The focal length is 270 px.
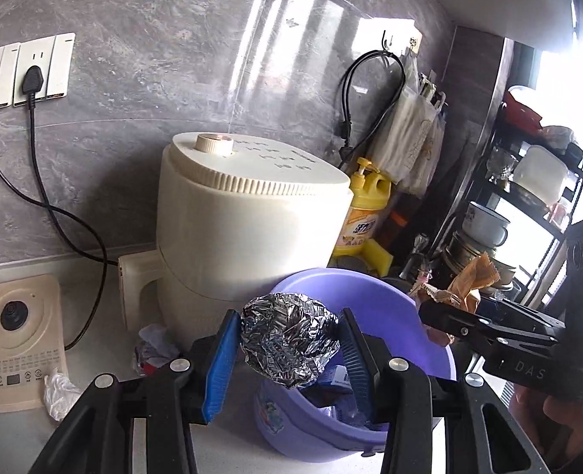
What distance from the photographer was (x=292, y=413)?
145 millimetres

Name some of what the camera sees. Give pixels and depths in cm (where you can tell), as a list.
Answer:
- clear plastic scrap (58, 393)
- crumpled foil ball (288, 342): 10.4 cm
- cream base plate (16, 342)
- cream appliance (245, 214): 20.7 cm

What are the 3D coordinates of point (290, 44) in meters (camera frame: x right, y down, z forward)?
(-0.001, -0.320, 0.354)

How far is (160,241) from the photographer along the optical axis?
282 mm

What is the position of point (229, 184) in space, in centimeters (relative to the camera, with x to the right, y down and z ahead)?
(-4.7, -4.1, 19.6)

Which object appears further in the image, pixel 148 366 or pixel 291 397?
pixel 148 366

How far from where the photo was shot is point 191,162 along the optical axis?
0.207 meters

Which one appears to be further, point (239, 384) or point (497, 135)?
point (497, 135)

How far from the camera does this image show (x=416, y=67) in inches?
18.98

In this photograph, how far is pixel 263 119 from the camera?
1.359 feet

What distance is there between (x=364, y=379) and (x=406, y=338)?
0.236 metres

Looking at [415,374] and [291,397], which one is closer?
[415,374]

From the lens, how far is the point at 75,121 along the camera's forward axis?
240mm

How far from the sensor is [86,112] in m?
0.243

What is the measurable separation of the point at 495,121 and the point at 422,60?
25.0 cm

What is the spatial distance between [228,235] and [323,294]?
0.132 m

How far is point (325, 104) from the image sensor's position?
18.22 inches

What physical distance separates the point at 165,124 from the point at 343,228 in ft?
1.371
